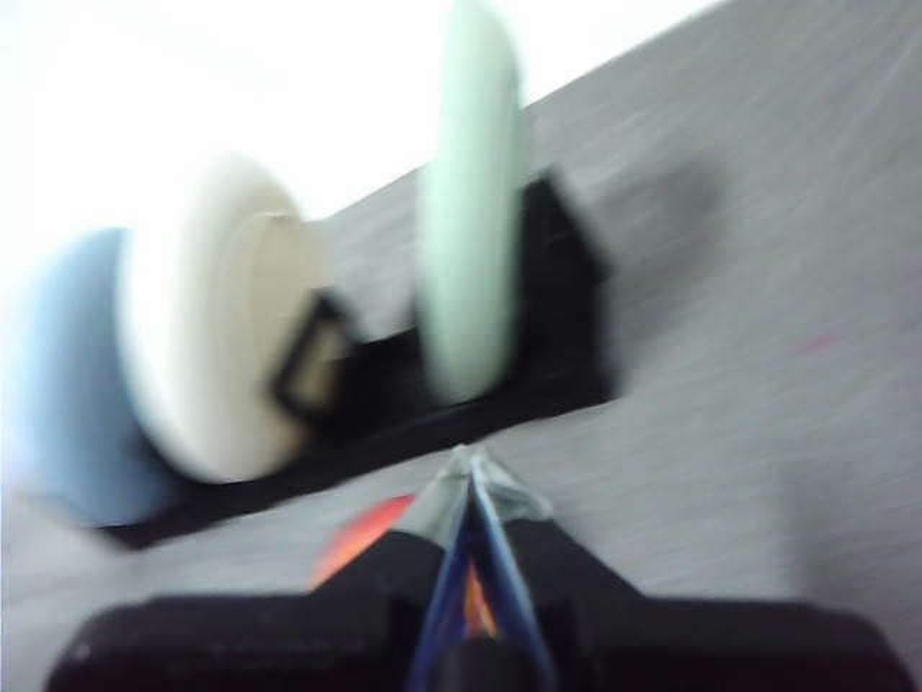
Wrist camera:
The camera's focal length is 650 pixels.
Q1. How far to go forward till I'm level with the blue plate seen at (72, 375), in centimeters? Answer in JSON.
A1. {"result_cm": 22.2}

Q2. Which direction, left or right, aligns the end effector with the blue plate seen at (72, 375)? Answer in JSON.
A2. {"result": "left"}

